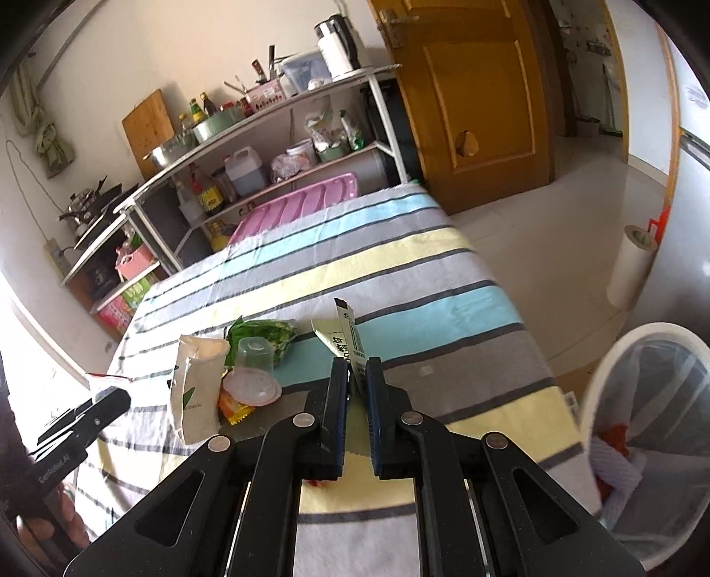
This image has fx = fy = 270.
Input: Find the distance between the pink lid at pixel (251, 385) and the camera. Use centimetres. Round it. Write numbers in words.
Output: nineteen centimetres
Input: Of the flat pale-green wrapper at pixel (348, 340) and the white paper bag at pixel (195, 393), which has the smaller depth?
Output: the flat pale-green wrapper
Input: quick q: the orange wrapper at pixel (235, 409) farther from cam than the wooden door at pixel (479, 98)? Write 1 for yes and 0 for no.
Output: 0
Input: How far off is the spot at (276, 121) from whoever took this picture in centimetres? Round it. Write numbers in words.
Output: one hundred six centimetres
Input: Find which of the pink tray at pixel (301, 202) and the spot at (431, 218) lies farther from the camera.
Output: the pink tray at pixel (301, 202)
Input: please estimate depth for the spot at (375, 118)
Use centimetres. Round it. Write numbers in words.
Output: one hundred three centimetres
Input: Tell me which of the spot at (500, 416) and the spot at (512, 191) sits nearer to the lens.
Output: the spot at (500, 416)
